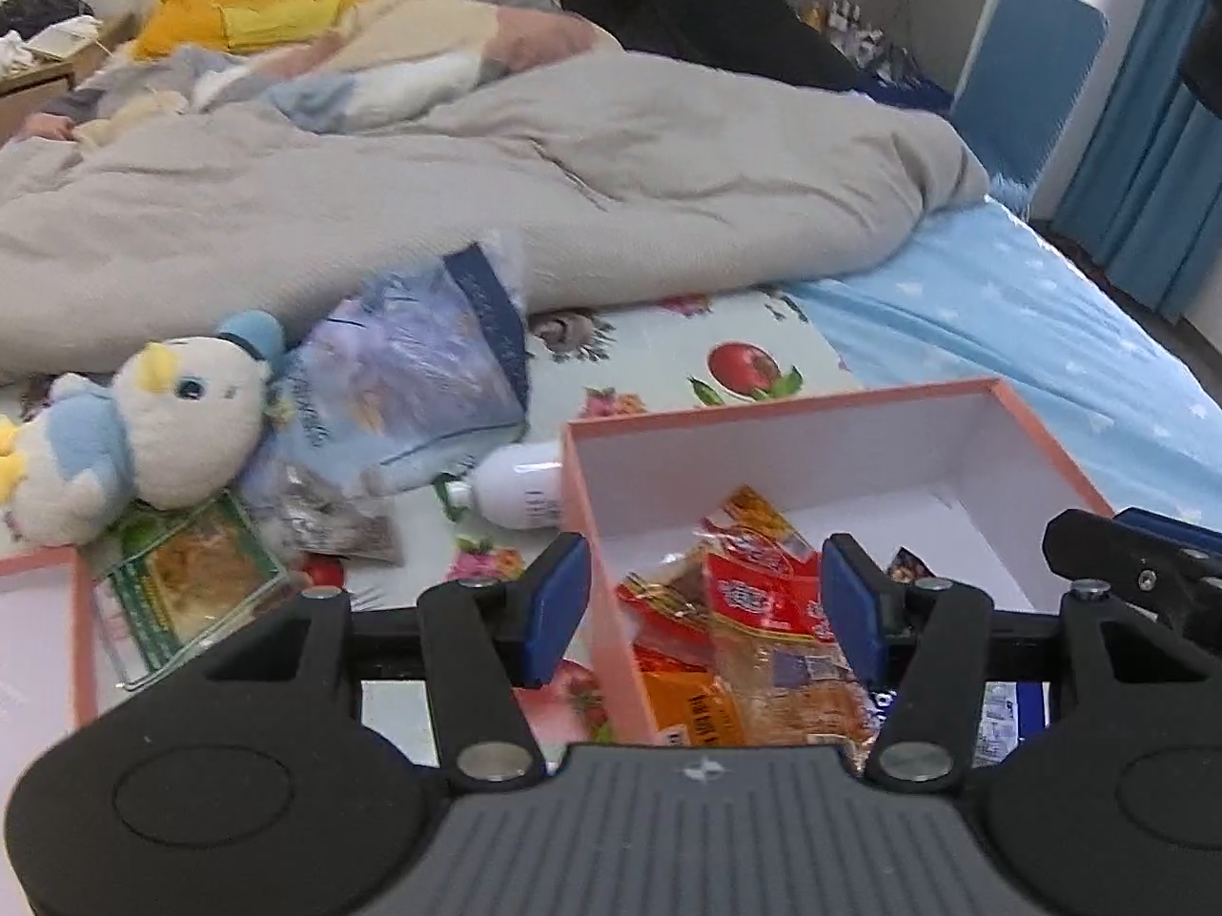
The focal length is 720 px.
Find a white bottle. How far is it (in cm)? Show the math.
Pixel: (516, 493)
Opposite edges: (503, 447), (503, 530)
Apparent size = 530 − 447 = 83 px
Physical size ≈ 5.6 cm
Distance = focal length × physical size / apparent size = 720 × 5.6 / 83 = 48.6 cm
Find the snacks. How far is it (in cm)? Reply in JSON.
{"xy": [755, 643], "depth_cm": 40.9}
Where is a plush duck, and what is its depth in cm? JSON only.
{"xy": [126, 421], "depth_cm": 36.3}
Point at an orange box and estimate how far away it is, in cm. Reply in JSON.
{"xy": [947, 478], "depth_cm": 57.6}
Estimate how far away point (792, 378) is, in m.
0.65
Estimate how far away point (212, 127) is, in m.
0.68
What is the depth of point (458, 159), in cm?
74.7
